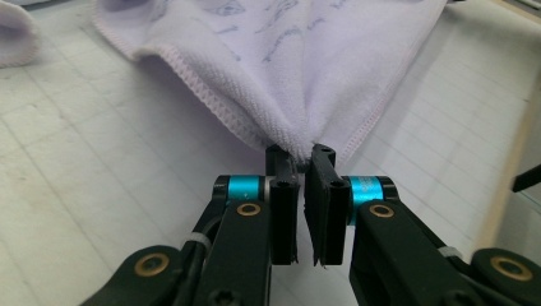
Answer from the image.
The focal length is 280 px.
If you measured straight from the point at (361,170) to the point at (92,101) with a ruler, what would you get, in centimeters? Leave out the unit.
14.1
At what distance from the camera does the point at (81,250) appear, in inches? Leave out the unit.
3.9
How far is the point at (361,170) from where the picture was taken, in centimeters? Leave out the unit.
14.3
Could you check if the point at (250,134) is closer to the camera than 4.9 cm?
nope
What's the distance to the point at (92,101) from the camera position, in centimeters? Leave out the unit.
13.8
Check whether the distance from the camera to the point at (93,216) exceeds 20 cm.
nope
